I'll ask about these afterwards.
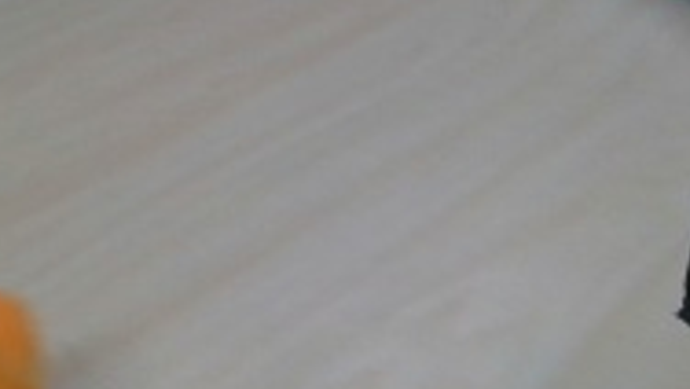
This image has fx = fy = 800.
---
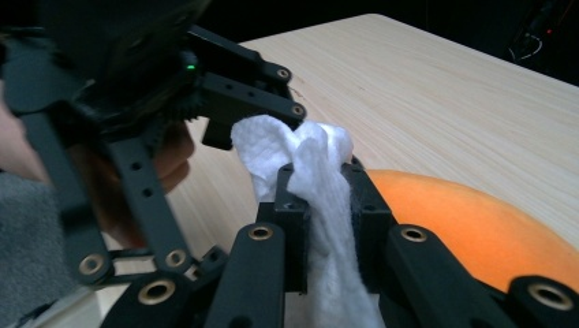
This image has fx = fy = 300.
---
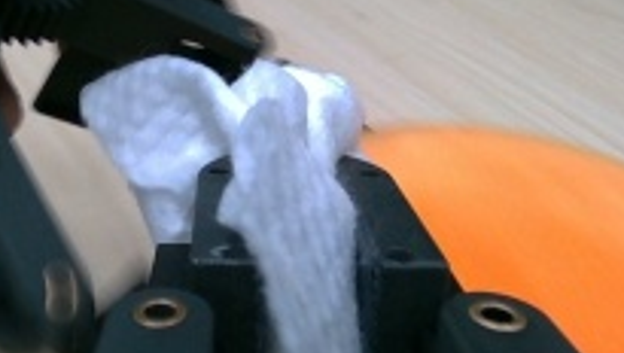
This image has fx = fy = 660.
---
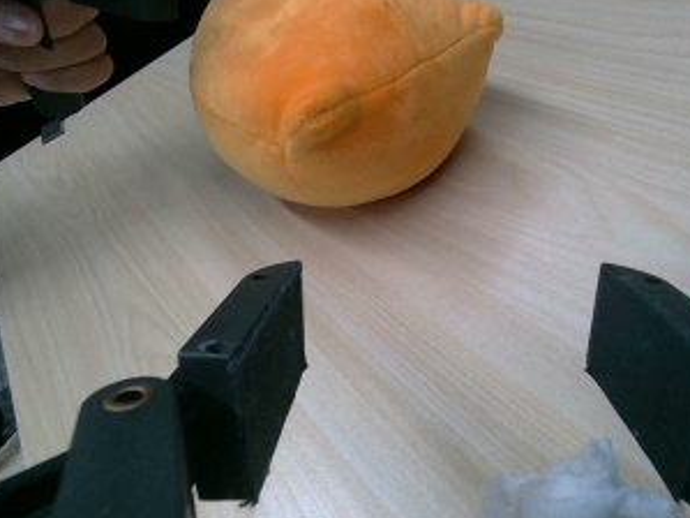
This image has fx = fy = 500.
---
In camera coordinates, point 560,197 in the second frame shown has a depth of 26.3 cm.
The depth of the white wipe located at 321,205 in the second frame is 7.8 cm.
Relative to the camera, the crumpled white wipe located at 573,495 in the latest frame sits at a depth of 9.9 cm.
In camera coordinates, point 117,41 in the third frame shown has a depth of 13.6 cm.
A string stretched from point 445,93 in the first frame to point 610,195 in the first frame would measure 8.6 cm.
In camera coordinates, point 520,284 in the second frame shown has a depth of 5.4 cm.
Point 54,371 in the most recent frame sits 26.9 cm from the camera.
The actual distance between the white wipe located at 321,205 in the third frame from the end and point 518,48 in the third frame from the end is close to 189.6 cm.
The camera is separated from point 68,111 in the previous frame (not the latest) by 16.4 cm.
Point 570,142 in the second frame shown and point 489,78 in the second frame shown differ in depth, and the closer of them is point 570,142 in the second frame shown.
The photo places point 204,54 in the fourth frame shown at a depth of 21.8 cm.
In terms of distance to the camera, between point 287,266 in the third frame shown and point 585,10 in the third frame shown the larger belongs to point 585,10 in the third frame shown.
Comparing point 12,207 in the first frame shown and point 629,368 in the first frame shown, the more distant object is point 12,207 in the first frame shown.
